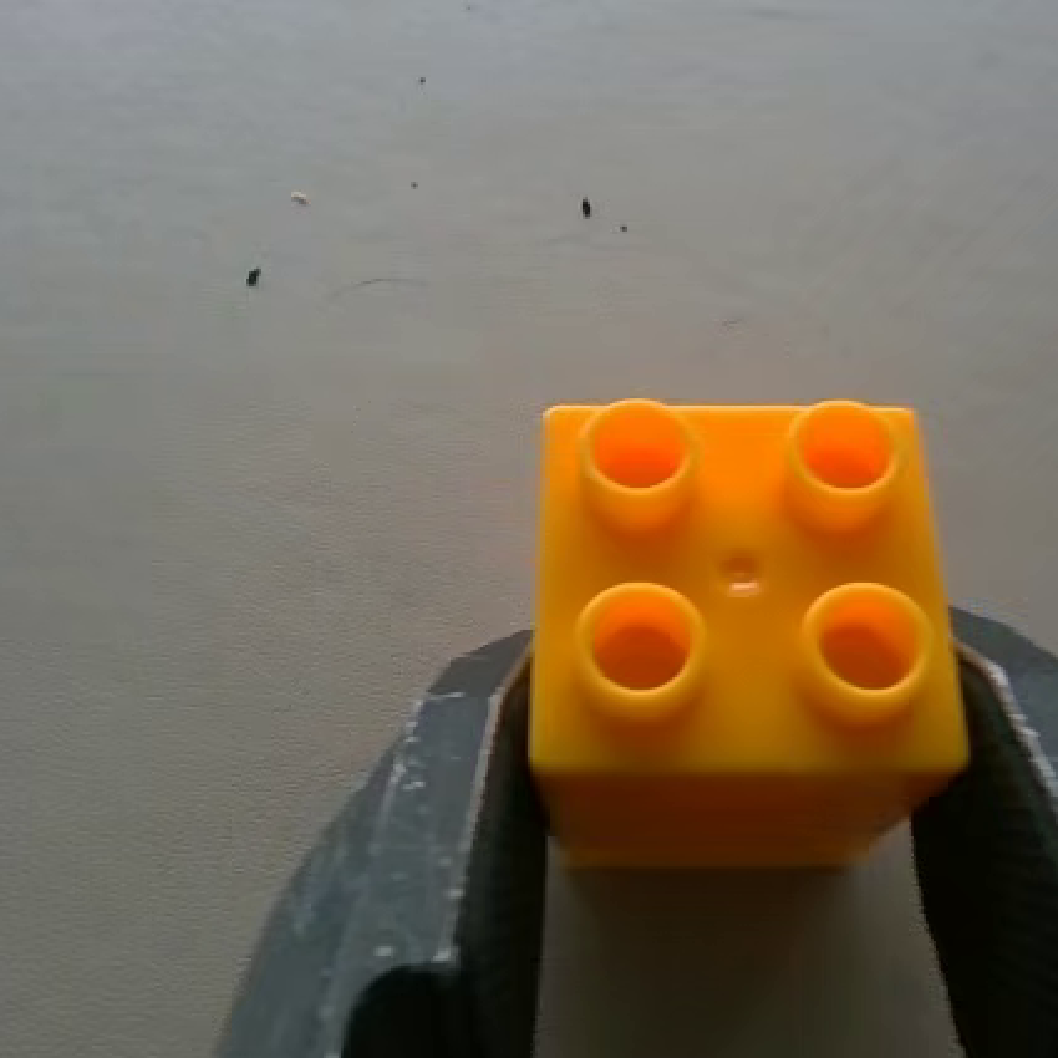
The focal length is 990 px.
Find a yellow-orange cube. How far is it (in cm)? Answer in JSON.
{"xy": [748, 690], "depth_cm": 7.7}
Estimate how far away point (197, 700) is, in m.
0.107
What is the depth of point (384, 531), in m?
0.118
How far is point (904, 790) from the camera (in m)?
0.078
